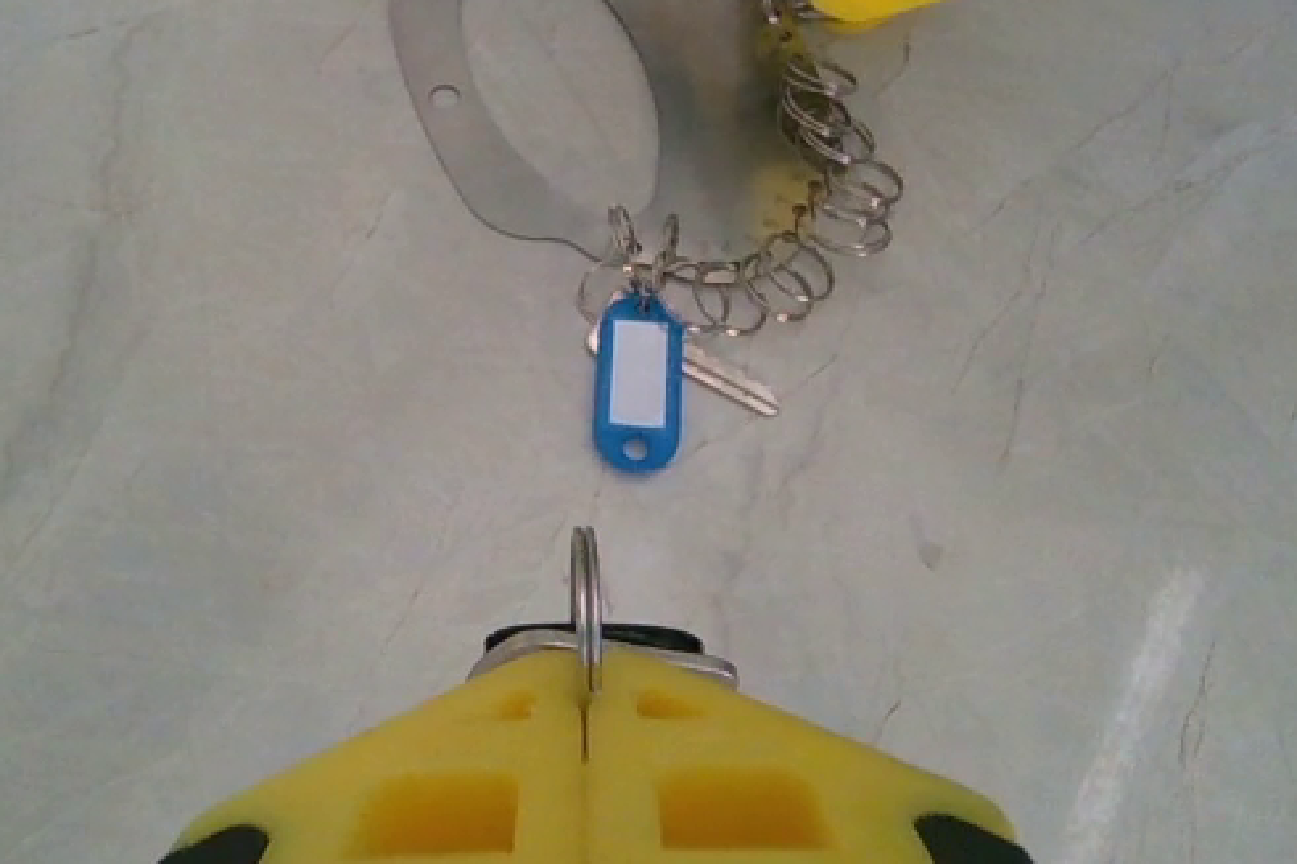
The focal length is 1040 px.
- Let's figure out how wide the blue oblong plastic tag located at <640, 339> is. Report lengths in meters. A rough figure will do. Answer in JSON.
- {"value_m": 0.02}
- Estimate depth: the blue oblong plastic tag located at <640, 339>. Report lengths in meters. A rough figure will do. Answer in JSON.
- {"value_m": 0.27}
